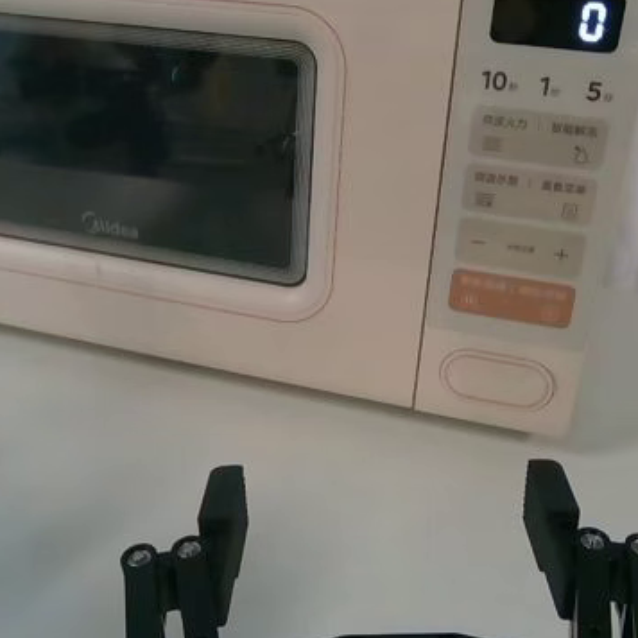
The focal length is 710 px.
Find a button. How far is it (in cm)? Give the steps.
Pixel: (490, 379)
Opposite edges: (441, 370), (554, 388)
Apparent size = sqrt((554 - 441)^2 + (388 - 370)^2) = 114 px
Physical size ≈ 5.6 cm
Depth = focal length * physical size / apparent size = 710 * 5.6 / 114 = 34.9 cm
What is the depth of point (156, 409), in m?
0.38
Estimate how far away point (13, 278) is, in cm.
41.1
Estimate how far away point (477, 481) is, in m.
0.35
